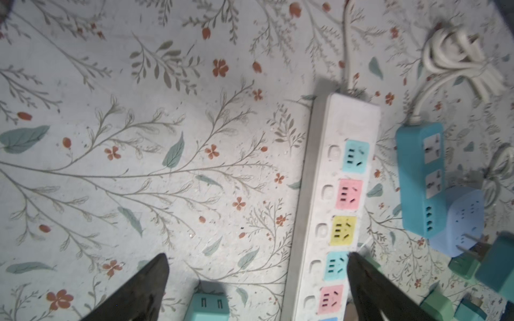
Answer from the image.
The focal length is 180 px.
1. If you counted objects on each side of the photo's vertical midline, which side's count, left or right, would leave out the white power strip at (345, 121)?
left
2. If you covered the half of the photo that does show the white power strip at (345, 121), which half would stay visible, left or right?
left
